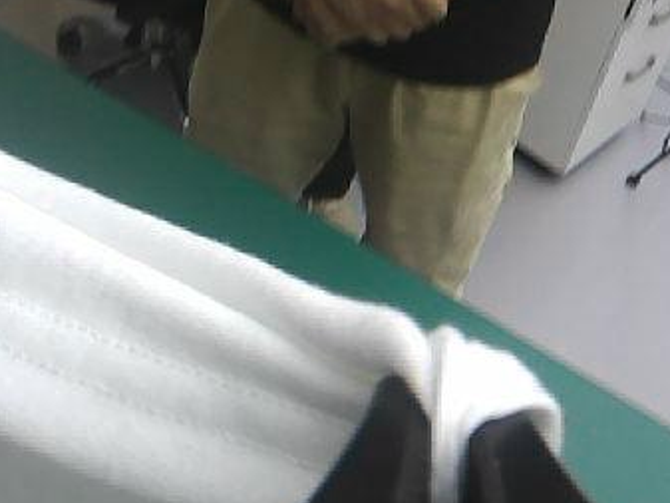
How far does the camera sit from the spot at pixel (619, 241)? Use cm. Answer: 208.8 centimetres from the camera.
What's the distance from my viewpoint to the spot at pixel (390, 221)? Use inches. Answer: The spot at pixel (390, 221) sits about 45.6 inches away.
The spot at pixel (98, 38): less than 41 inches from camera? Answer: Nope
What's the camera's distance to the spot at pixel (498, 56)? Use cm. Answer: The depth is 99.6 centimetres.
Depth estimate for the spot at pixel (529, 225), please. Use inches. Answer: The depth is 81.5 inches.
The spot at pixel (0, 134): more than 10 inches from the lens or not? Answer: Yep
